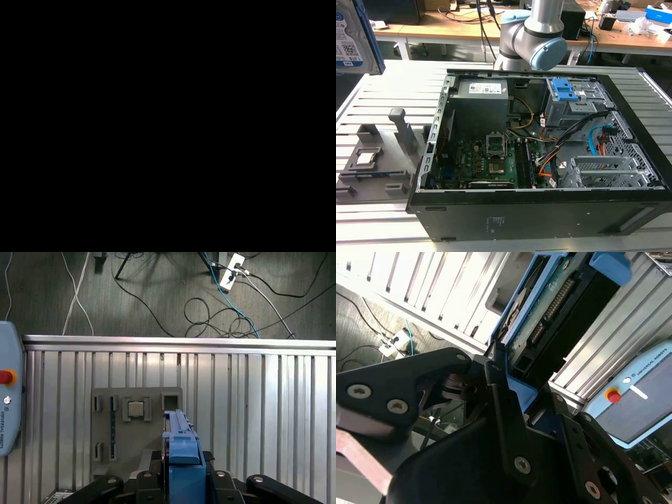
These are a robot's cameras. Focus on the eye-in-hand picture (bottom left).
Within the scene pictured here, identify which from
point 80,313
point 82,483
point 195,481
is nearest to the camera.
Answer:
point 195,481

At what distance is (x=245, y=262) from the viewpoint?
1339mm

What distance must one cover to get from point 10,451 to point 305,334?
1613 mm

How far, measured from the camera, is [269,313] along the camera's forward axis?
53.18 inches

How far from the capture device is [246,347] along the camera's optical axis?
490mm

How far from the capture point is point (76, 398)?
48.9 cm

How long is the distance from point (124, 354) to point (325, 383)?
483 mm

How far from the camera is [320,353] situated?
49.2cm

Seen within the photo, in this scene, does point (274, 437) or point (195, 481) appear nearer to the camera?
point (195, 481)

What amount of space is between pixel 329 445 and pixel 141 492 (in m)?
0.57

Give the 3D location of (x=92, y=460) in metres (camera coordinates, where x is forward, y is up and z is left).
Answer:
(0.481, -0.187, 0.172)

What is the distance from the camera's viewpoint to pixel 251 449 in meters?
0.49

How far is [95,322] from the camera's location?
1327 mm

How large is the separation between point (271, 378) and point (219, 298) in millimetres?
1004

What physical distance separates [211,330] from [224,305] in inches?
7.29

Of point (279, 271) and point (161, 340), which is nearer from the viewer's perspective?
point (161, 340)

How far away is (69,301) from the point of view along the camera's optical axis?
4.358ft

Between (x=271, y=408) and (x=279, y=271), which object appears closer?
(x=271, y=408)

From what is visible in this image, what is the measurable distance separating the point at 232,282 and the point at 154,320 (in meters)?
0.55

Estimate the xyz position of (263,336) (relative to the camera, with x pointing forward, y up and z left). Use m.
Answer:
(1.345, 0.283, -0.630)

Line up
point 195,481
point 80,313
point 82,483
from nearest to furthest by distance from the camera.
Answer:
1. point 195,481
2. point 82,483
3. point 80,313

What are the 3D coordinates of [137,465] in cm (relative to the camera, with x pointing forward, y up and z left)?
(47.3, -19.4, 6.6)

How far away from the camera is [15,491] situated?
1.570 feet
